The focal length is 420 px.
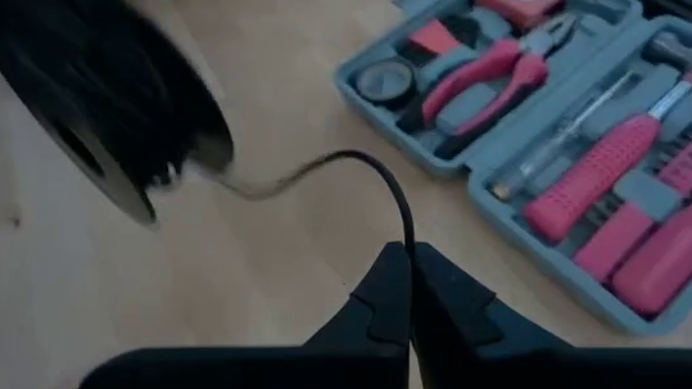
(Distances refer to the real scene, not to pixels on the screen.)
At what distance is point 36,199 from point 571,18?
1.385 ft

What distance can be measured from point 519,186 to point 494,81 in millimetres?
91

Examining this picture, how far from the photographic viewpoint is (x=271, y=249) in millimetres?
269

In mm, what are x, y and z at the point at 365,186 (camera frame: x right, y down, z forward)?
(13, -5, 279)

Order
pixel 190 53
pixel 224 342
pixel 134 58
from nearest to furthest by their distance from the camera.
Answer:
pixel 134 58
pixel 224 342
pixel 190 53

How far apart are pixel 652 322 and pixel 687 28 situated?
0.207m

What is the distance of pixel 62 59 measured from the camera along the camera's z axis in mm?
143

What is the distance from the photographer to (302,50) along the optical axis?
0.359 meters

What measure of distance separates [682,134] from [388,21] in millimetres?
235

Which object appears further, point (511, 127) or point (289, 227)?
point (289, 227)

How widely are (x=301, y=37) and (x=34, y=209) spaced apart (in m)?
0.248

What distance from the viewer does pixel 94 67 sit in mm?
144

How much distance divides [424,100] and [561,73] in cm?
9.5

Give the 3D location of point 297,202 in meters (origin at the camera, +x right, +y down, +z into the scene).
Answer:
(-0.032, 0.005, 0.283)

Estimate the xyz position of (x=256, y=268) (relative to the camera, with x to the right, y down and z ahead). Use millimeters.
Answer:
(-55, 46, 264)

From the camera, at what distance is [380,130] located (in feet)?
0.947

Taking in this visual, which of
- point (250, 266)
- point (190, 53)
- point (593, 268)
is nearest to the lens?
point (593, 268)

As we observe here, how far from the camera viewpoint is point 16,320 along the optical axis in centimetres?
27.7

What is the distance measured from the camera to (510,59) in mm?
285

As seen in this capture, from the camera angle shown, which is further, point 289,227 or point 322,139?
point 322,139

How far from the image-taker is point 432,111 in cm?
27.7

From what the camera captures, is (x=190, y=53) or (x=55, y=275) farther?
(x=190, y=53)

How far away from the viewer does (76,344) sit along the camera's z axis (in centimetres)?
26.1
